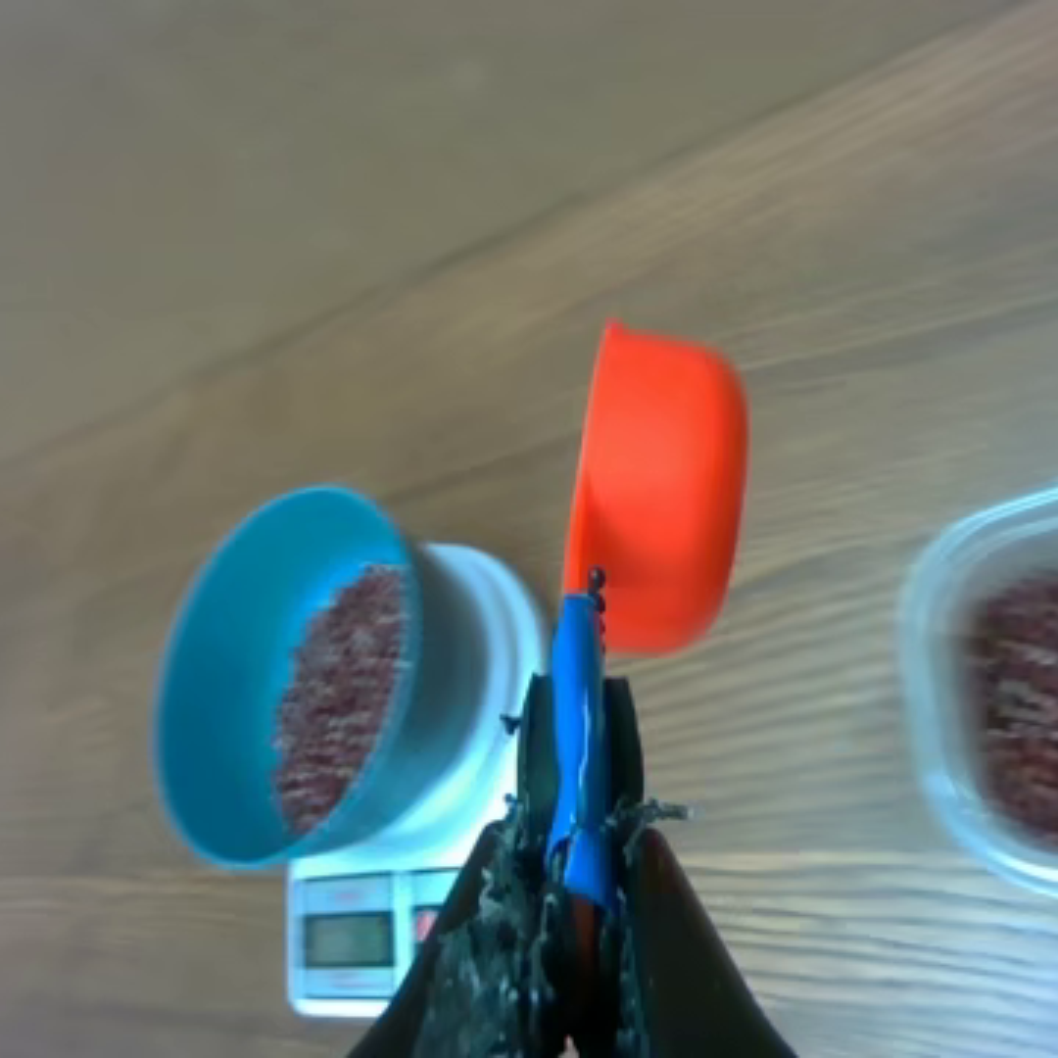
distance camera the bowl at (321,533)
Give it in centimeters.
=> Approximately 46.8 cm.
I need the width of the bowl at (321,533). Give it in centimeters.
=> I'd estimate 16.8 cm.
